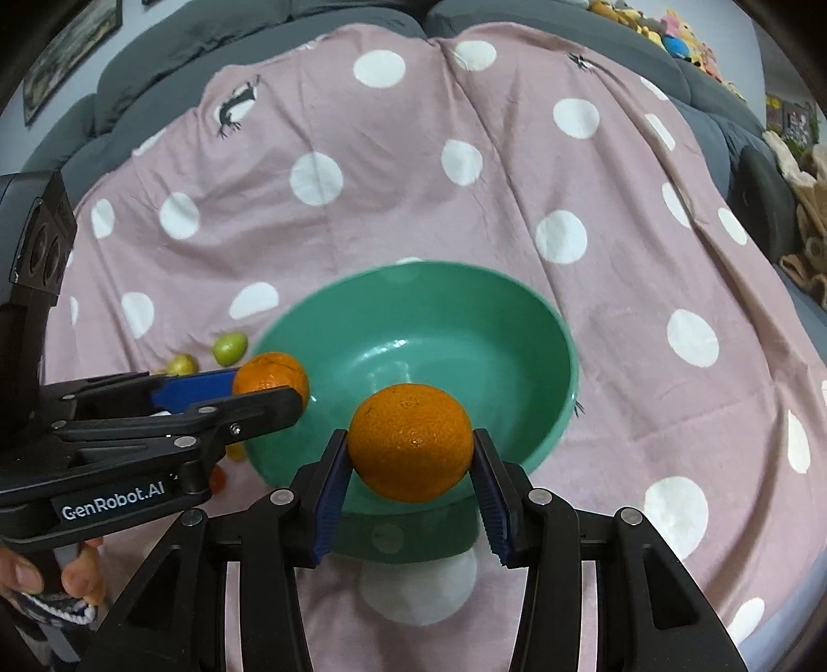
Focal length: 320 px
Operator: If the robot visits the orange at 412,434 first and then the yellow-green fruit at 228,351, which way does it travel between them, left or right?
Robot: left
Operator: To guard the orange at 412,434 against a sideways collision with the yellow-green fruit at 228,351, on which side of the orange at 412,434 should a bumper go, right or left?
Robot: left
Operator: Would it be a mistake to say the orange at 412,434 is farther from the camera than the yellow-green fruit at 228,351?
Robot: yes
